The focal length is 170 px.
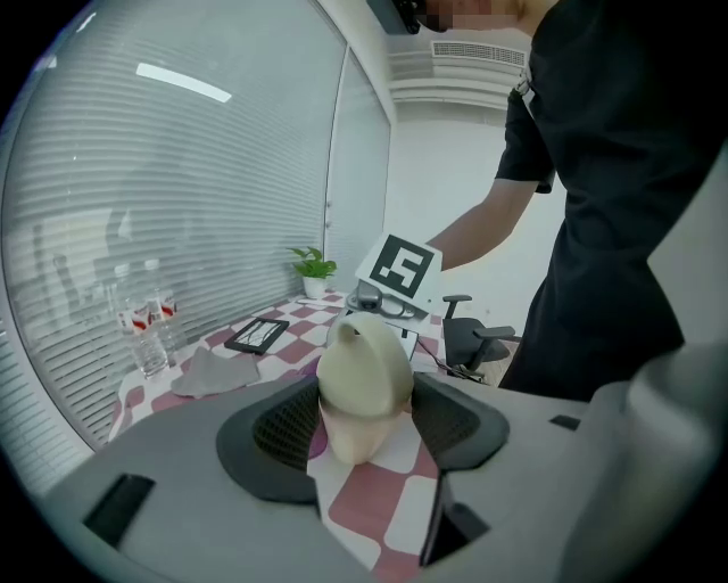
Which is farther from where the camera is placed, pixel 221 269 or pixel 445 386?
pixel 221 269

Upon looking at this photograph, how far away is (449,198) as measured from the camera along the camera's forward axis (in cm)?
158.8

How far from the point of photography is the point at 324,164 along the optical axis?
745mm

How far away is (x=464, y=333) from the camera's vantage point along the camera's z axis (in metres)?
1.108

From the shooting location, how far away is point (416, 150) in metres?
1.561

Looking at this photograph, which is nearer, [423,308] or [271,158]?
[423,308]

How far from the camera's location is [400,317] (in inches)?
7.42

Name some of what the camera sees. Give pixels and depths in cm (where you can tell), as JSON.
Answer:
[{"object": "office chair", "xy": [472, 336]}, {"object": "flat grey rag", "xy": [209, 369]}, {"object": "small potted plant", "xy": [313, 270], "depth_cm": 69.1}, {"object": "cream drink container", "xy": [365, 376], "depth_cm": 9.6}]

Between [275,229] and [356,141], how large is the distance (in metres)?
0.904

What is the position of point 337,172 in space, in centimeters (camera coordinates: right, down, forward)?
(-16.2, -65.5, 84.3)

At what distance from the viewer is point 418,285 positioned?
167 mm

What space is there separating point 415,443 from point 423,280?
0.220 meters

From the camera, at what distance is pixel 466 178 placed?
58.64 inches

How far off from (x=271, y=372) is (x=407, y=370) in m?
0.314

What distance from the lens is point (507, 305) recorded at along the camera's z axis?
1.749 meters

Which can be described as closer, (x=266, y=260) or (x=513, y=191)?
(x=513, y=191)

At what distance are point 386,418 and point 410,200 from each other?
196.1 cm

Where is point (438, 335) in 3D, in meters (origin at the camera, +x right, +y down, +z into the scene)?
(0.217, 0.137, 0.484)
